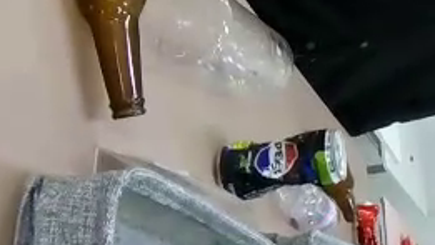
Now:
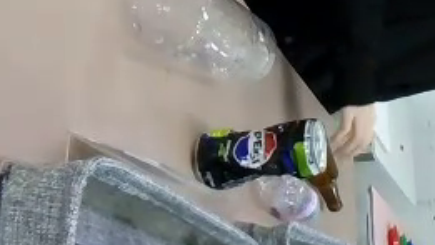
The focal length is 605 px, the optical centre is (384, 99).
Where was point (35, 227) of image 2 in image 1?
[71, 237]
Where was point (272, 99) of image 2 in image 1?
[289, 111]
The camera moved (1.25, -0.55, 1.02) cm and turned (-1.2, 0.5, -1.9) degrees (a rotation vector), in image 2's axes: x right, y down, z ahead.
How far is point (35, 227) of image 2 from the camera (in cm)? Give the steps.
Match in image 1: (71, 237)
Lens distortion: too large to triangulate
Depth ~ 27.8 cm
